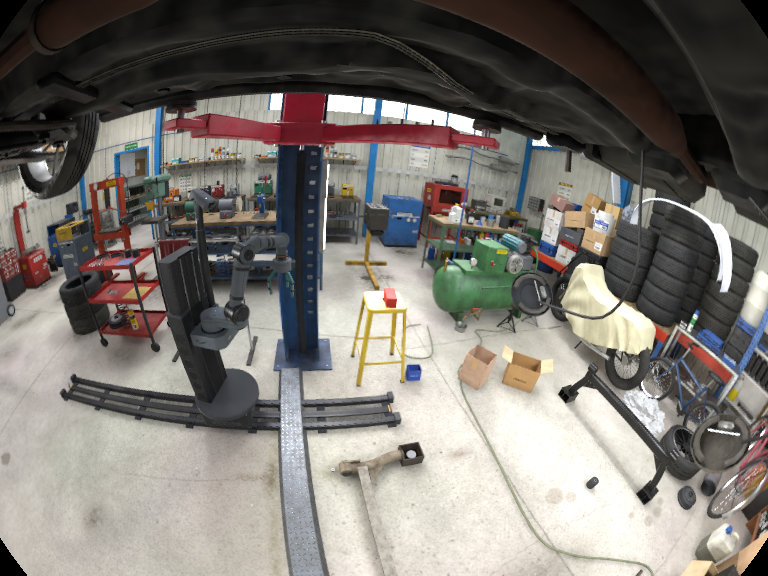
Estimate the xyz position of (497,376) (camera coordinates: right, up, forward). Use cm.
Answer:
(100.6, -78.5, 222.3)

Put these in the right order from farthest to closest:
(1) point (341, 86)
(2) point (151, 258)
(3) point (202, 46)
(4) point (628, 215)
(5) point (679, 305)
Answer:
1. (2) point (151, 258)
2. (4) point (628, 215)
3. (5) point (679, 305)
4. (1) point (341, 86)
5. (3) point (202, 46)

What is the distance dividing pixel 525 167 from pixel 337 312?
5910 millimetres

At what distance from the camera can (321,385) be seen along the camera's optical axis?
1.964 metres

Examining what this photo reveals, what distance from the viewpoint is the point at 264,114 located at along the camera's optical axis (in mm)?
4282

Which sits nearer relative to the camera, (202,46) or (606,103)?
(202,46)

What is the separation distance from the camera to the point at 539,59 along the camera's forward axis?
32.8cm

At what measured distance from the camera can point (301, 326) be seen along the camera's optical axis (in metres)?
2.121

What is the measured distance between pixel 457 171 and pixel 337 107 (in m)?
2.920

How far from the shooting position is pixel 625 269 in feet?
8.320

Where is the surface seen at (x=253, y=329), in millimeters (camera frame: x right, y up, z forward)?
(-1272, -405, 2469)

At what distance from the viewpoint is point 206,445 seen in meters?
1.282

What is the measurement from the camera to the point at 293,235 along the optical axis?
186.3 cm

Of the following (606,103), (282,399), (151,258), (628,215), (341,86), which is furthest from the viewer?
(151,258)

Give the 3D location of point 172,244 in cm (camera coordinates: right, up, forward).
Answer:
(-158.1, 32.5, 162.7)

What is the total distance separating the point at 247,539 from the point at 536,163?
25.492ft

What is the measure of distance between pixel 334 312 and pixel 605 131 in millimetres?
2782

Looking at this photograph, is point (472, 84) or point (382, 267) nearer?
point (472, 84)

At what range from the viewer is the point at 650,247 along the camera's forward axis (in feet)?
7.378

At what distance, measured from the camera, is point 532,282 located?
46.15 inches

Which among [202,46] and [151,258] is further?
[151,258]

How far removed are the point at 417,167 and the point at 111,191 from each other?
7.186 m

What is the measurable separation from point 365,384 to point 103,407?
7.095 feet
